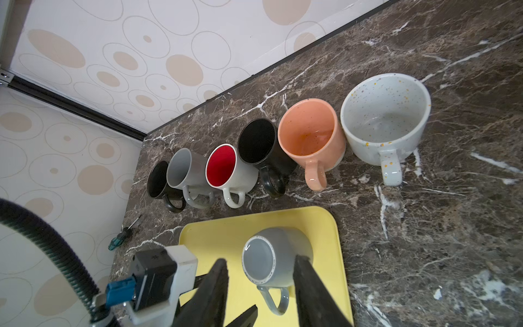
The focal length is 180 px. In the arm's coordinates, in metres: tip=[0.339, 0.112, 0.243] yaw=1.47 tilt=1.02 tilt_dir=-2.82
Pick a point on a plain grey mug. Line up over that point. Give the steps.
Plain grey mug: pixel (271, 250)
Where the gripper would land: (344, 254)
Error right in the image ≈ -0.068 m
Error up in the image ≈ 0.006 m
Image right, in the arm's axes = (cos(yaw), sin(yaw)) = (cos(1.47), sin(1.47)) = (0.101, 0.995)
Image up, in the arm's axes = (-sin(yaw), cos(yaw)) = (-0.995, 0.101)
Move = error right × image right + error up × image up = -0.068 × (0.101, 0.995) + 0.006 × (-0.995, 0.101) = (-0.013, -0.067) m
Target = tip + move = (0.339, 0.112) + (-0.013, -0.067) = (0.326, 0.045) m
Length of the move = √((-0.013)² + (-0.067)²) = 0.068 m
Lined up before the move (within 0.02 m)? 0.068 ≥ 0.02, so no
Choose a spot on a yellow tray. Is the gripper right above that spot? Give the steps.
Yellow tray: pixel (215, 239)
Where the gripper would land: (344, 254)
Error right in the image ≈ -0.267 m
Error up in the image ≈ 0.027 m
Image right, in the arm's axes = (cos(yaw), sin(yaw)) = (cos(1.47), sin(1.47)) = (0.101, 0.995)
Image up, in the arm's axes = (-sin(yaw), cos(yaw)) = (-0.995, 0.101)
Move = error right × image right + error up × image up = -0.267 × (0.101, 0.995) + 0.027 × (-0.995, 0.101) = (-0.054, -0.263) m
Target = tip + move = (0.339, 0.112) + (-0.054, -0.263) = (0.285, -0.151) m
Length of the move = √((-0.054)² + (-0.263)²) = 0.268 m
Lined up (within 0.02 m)? 0.268 ≥ 0.02, so no
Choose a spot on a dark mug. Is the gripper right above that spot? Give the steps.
Dark mug: pixel (260, 151)
Where the gripper would land: (344, 254)
Error right in the image ≈ -0.124 m
Error up in the image ≈ 0.179 m
Image right, in the arm's axes = (cos(yaw), sin(yaw)) = (cos(1.47), sin(1.47)) = (0.101, 0.995)
Image up, in the arm's axes = (-sin(yaw), cos(yaw)) = (-0.995, 0.101)
Move = error right × image right + error up × image up = -0.124 × (0.101, 0.995) + 0.179 × (-0.995, 0.101) = (-0.191, -0.105) m
Target = tip + move = (0.339, 0.112) + (-0.191, -0.105) = (0.148, 0.007) m
Length of the move = √((-0.191)² + (-0.105)²) = 0.218 m
Lined up (within 0.02 m)? 0.218 ≥ 0.02, so no
